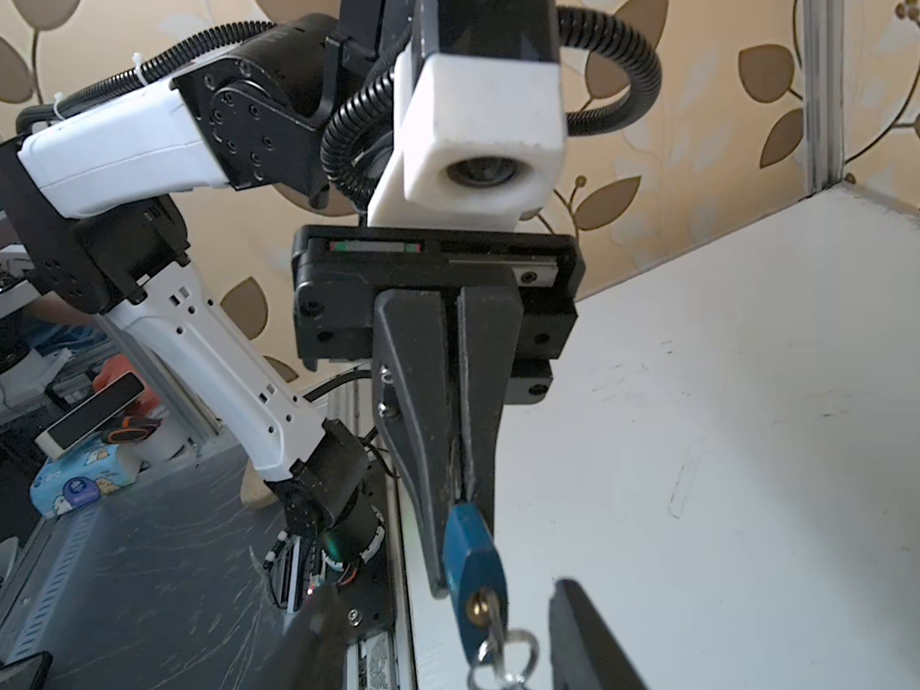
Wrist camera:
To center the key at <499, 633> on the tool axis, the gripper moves 1.2 cm right and 2.4 cm down.
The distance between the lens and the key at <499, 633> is 11.6 cm.
